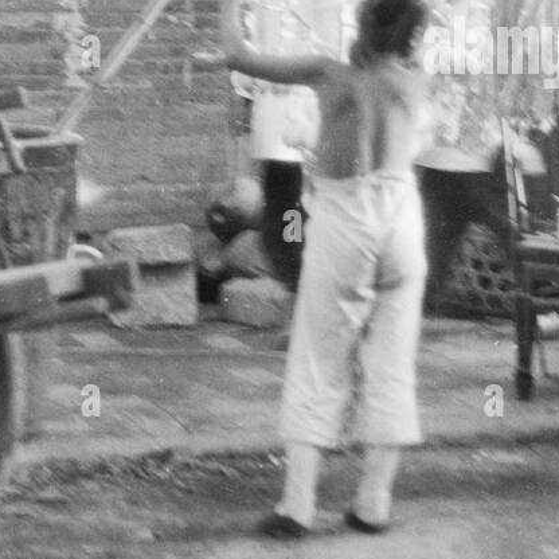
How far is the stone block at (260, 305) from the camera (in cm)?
1011.7
